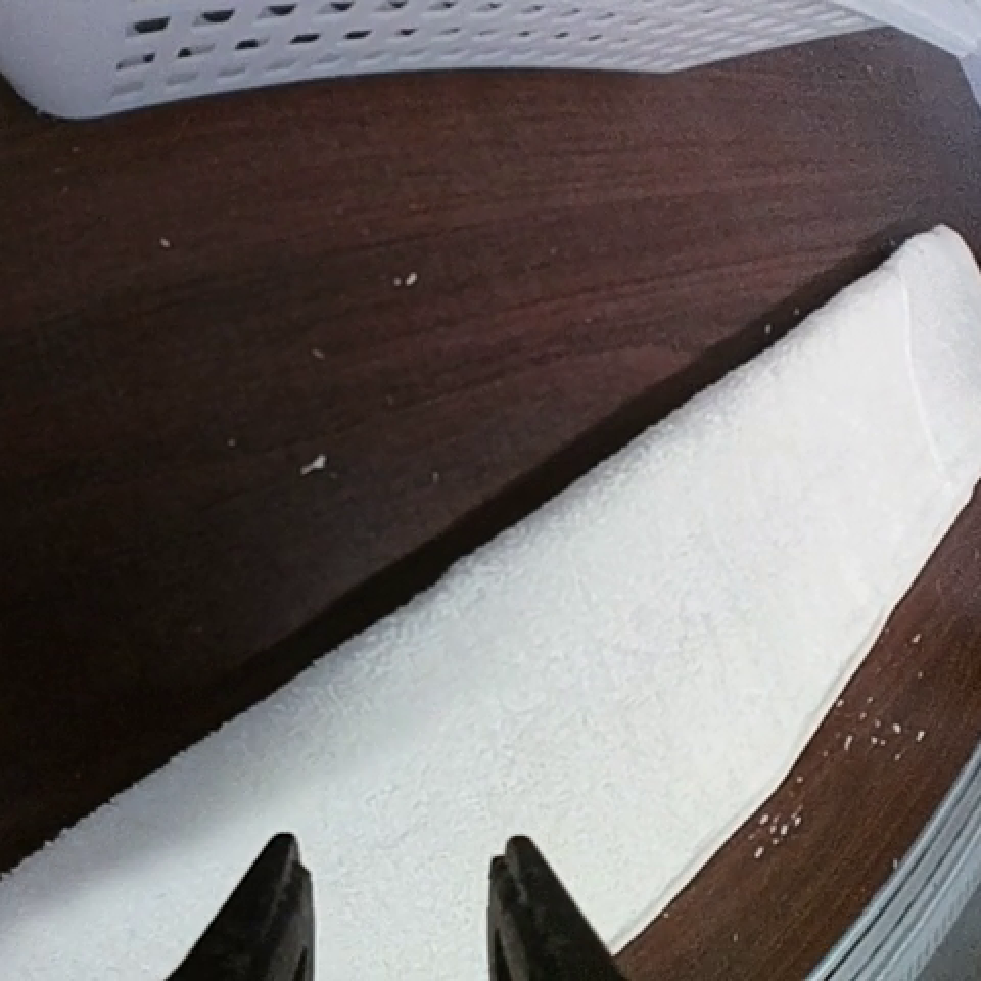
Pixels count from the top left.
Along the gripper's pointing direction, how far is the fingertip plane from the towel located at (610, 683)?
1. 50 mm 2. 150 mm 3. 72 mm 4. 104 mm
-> 3.
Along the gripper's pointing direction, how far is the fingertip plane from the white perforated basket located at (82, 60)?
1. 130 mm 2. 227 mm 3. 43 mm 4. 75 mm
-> 3.
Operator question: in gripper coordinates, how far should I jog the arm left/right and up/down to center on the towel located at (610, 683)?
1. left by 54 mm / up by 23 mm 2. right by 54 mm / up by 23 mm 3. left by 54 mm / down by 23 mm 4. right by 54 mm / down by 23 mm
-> 4.
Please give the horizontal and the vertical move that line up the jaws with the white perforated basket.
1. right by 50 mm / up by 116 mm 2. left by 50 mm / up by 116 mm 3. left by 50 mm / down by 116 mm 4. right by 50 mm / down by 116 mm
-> 2.
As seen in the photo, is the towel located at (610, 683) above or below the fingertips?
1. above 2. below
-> 1.
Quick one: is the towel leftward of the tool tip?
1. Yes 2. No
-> 2.
